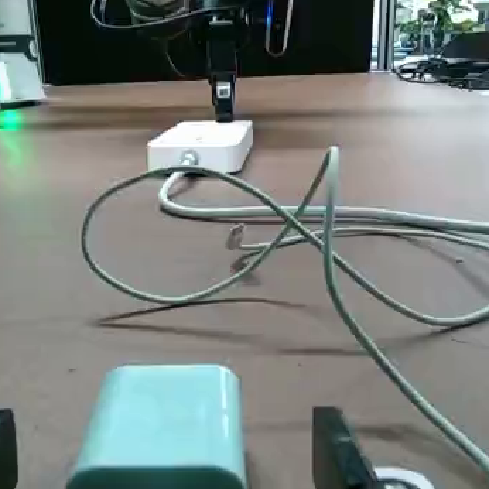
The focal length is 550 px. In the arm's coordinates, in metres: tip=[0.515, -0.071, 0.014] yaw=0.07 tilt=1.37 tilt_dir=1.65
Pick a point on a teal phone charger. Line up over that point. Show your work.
Teal phone charger: pixel (160, 451)
Where the gripper would land: (168, 415)
Offset right in the image ≈ 0.000 m
Offset up in the image ≈ -0.024 m
Image right, in the arm's axes = (cos(yaw), sin(yaw)) = (cos(0.07), sin(0.07)) = (0.998, 0.070)
Image up, in the arm's axes = (-sin(yaw), cos(yaw)) = (-0.070, 0.998)
Move = offset right · image right + offset up · image up = 0.000 · (0.998, 0.070) + (-0.024) · (-0.070, 0.998) = (0.002, -0.024) m
New position = tip + move = (0.515, -0.071) + (0.002, -0.024) = (0.517, -0.095) m
Distance to move = √(0.002² + (-0.024)²) = 0.024 m
Lined up already (within 0.02 m)? 0.024 ≥ 0.02, so no
